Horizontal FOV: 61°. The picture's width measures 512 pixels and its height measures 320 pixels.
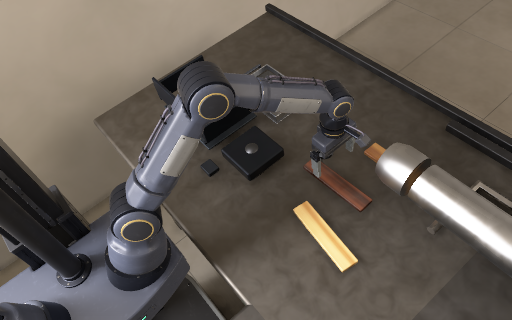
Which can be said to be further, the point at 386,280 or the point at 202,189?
the point at 202,189

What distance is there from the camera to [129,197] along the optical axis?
35.68 inches

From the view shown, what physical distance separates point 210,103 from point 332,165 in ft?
1.97

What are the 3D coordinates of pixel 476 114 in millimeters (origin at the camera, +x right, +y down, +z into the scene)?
(1172, -242, 2296)

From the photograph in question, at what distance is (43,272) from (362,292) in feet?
2.63

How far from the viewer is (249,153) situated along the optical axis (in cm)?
127.7

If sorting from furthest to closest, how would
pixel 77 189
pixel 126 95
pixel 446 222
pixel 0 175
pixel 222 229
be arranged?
pixel 77 189 → pixel 126 95 → pixel 222 229 → pixel 446 222 → pixel 0 175

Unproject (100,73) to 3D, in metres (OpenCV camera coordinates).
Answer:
(-0.673, -0.374, 1.870)

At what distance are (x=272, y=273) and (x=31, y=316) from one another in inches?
21.91

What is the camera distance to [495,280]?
39.89 inches

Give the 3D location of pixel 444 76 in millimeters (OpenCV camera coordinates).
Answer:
(1089, -482, 2495)

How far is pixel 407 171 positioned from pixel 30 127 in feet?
4.98

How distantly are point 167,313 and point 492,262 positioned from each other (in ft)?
3.74

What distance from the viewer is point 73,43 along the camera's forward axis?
171.7cm

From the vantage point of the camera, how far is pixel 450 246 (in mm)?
1078

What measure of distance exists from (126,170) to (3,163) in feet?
4.64

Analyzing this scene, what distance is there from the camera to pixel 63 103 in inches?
72.36

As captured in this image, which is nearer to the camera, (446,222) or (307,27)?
(446,222)

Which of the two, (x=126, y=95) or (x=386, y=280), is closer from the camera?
(x=386, y=280)

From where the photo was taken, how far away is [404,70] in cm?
257.1

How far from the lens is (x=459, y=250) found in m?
1.07

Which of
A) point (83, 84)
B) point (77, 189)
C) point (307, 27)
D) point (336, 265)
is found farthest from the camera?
point (77, 189)

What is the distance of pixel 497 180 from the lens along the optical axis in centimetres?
117.0
